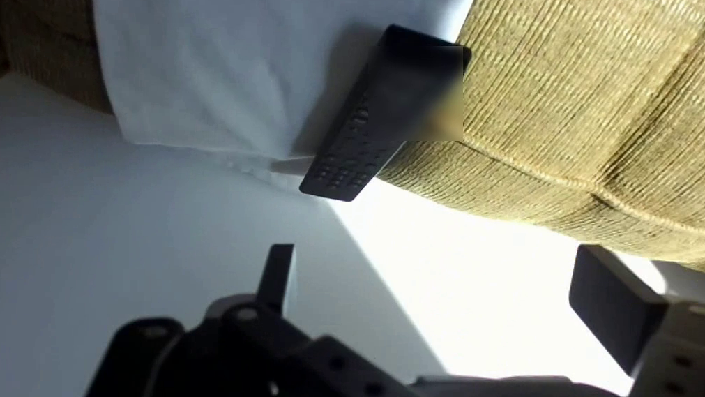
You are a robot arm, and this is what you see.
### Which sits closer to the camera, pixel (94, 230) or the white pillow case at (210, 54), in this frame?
the white pillow case at (210, 54)

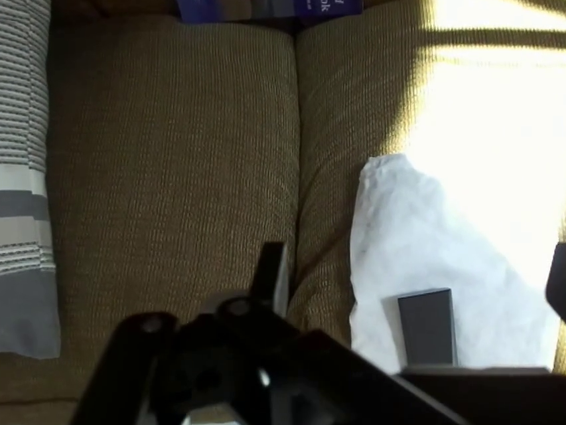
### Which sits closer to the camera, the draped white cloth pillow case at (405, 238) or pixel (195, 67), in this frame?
the draped white cloth pillow case at (405, 238)

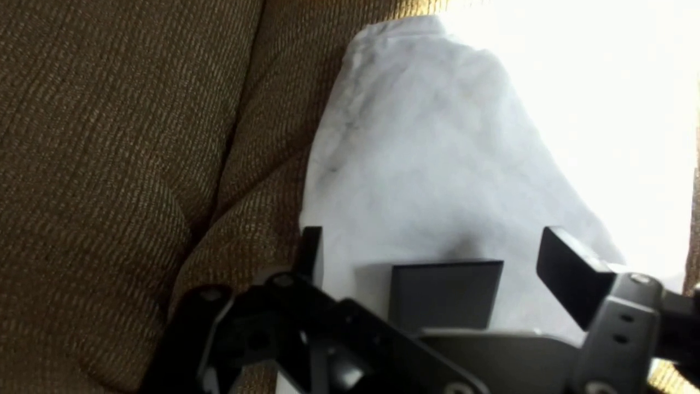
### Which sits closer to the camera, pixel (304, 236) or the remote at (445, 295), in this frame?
pixel (304, 236)

